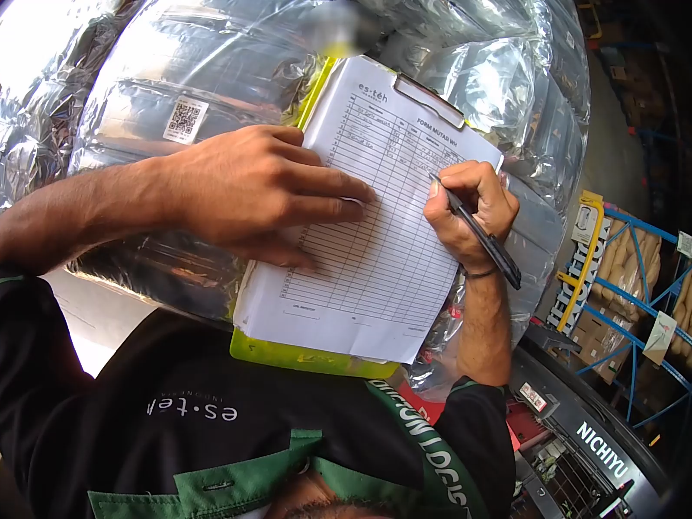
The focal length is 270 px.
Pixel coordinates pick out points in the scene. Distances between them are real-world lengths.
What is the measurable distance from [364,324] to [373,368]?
0.089 meters

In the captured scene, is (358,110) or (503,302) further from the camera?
(503,302)

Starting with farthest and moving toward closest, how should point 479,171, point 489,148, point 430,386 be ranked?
1. point 430,386
2. point 489,148
3. point 479,171

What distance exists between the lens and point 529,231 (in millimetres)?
360

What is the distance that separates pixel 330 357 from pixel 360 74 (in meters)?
0.308

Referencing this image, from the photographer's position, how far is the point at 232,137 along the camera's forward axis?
0.519ft

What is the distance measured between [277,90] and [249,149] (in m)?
0.076

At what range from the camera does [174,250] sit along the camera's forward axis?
0.215 meters

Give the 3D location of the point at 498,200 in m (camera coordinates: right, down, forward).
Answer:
(0.133, -0.051, 0.200)

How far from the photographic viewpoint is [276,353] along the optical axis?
11.22 inches

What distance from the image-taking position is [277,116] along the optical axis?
19.9 cm

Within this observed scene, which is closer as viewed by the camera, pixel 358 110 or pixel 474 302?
pixel 358 110

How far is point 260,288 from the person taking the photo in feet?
0.785

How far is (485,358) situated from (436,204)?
22.9 centimetres

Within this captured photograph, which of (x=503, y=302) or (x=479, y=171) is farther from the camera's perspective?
(x=503, y=302)

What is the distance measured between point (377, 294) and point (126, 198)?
0.806 feet

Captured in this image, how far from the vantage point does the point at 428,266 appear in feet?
0.937

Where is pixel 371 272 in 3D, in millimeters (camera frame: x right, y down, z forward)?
(26, 13, 266)

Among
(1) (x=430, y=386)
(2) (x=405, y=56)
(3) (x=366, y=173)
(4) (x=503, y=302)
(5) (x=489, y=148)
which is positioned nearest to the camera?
(3) (x=366, y=173)

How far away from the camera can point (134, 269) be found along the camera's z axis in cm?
19.8

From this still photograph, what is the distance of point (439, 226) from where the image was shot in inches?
9.28

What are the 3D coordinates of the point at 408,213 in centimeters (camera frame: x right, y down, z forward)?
(6.4, -4.6, 26.1)

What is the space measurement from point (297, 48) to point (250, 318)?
0.264 metres
